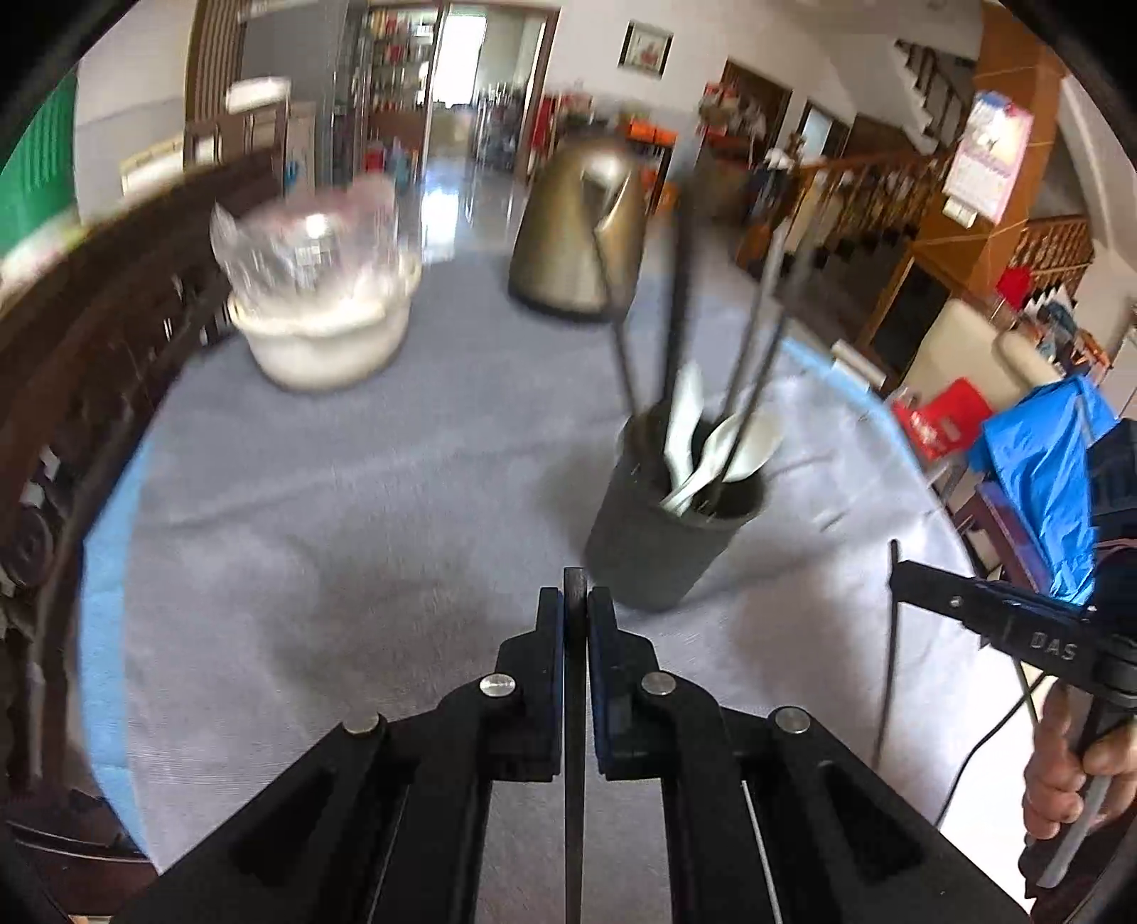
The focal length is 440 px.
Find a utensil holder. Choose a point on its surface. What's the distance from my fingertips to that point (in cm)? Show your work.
Where the fingertips would meet: pixel (566, 601), depth: about 13.1 cm
Utensil holder: pixel (645, 553), depth: about 21.5 cm
Ahead = object depth - fingertip depth = 21.5 - 13.1 = 8.4 cm
Right of the fingertips: about 3.9 cm
Down from the fingertips: about -0.2 cm
Straight-line distance = sqrt(ahead^2 + right^2 + down^2) = sqrt(8.4^2 + 3.9^2 + (-0.2)^2) = 9.3 cm
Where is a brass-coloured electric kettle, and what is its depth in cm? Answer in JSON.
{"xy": [586, 219], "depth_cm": 38.9}
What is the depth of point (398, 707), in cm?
19.8
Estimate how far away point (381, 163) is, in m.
2.754
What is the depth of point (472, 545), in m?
0.274
